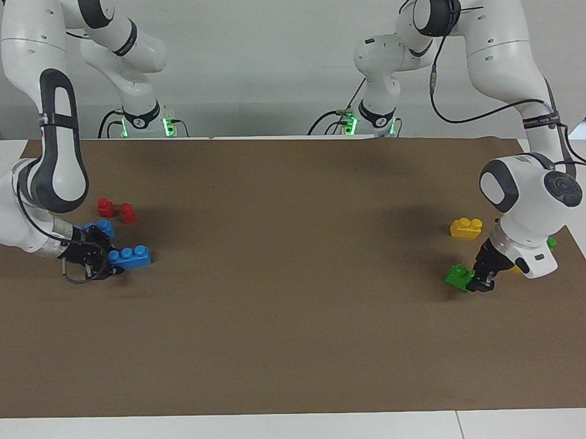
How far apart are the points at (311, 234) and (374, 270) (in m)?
0.19
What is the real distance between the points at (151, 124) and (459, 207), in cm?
100.4
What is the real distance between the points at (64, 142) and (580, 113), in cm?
248.2
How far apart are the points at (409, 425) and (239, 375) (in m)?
0.36
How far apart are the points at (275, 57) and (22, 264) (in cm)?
128.5
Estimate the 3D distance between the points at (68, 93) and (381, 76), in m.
0.88
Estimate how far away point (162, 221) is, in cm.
105.4
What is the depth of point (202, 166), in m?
1.17
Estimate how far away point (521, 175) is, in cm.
71.9
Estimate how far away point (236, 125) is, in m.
2.02
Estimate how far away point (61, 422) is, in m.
0.77
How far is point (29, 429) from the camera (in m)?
0.76
